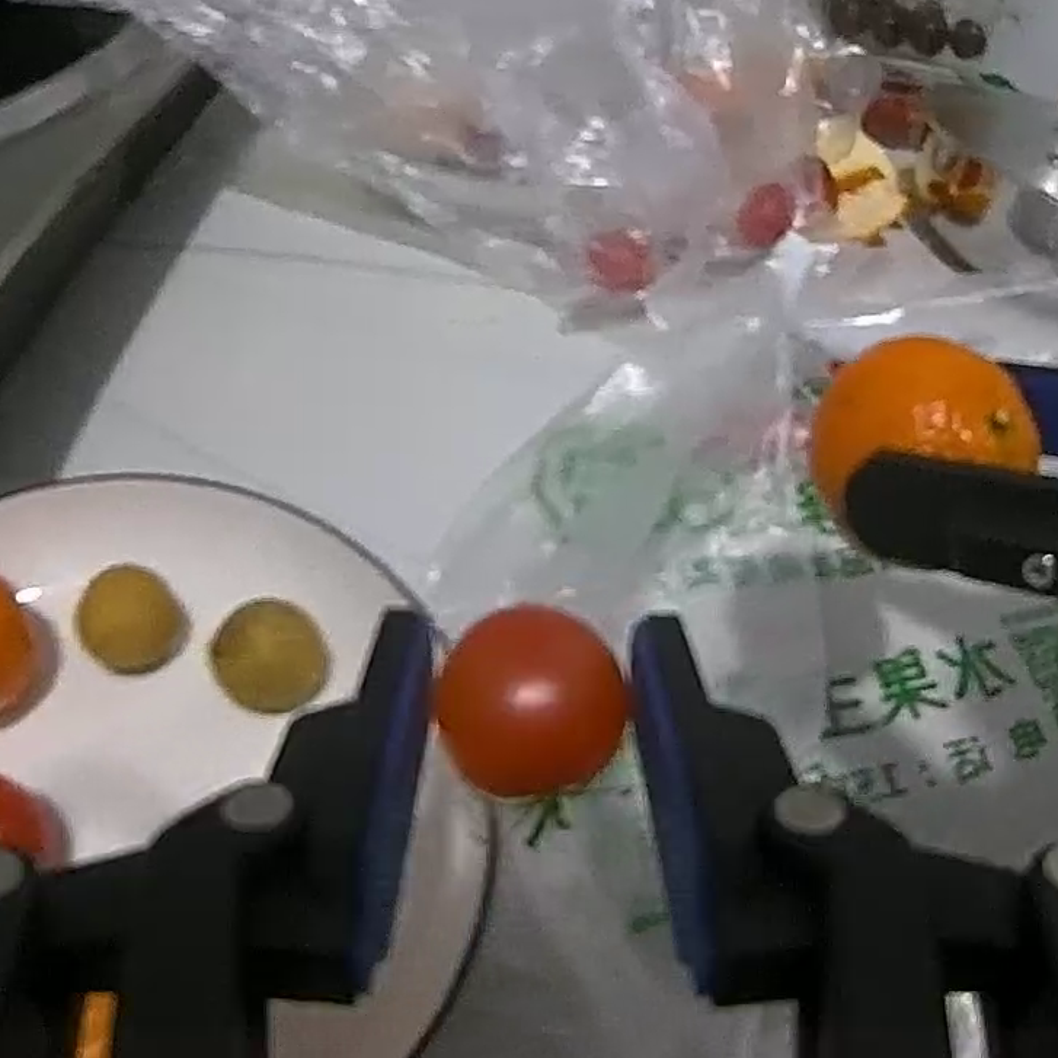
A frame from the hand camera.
Prompt: Could a parallel gripper set to 54 mm close around the red tomato seen at (533, 690)?
Response: yes

Prompt: Distance, the white plate seen at (121, 756) to the red tomato seen at (533, 690)?
Response: 128 mm

Prompt: What's the z-distance of the red tomato seen at (533, 690) from the camera?
Response: 113 mm

Prompt: How far into the scene is the white plate, counting from the camera?
Response: 184 mm

